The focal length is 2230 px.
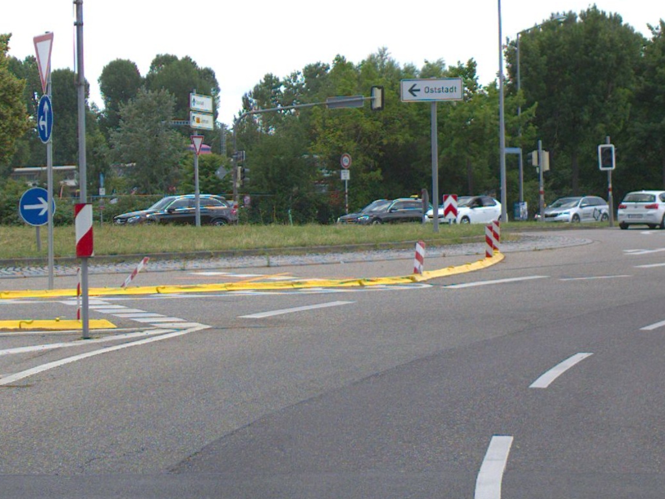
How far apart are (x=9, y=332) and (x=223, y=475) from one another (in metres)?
9.86

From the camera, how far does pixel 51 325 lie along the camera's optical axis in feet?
70.3

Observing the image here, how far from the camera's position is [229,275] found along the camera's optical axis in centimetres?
3113

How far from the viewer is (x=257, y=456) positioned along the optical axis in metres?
12.1

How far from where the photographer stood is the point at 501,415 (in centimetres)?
1446

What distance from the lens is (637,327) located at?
2218 cm

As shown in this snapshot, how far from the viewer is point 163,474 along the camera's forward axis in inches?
449

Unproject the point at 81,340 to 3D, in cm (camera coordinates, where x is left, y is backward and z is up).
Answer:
(229, -2028, -83)

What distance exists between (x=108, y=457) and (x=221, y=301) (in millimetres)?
13618

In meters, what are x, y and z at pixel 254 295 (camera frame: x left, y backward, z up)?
(0.94, -26.83, -0.55)

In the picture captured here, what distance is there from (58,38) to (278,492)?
17.4m

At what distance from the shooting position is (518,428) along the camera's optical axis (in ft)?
45.0

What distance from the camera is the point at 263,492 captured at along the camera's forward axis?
10.8 metres

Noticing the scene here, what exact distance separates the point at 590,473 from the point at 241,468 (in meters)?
1.82

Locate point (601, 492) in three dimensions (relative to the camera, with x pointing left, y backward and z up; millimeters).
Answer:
(-1305, -10928, -1171)

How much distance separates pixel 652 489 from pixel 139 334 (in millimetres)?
10256

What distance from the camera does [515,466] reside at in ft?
39.0
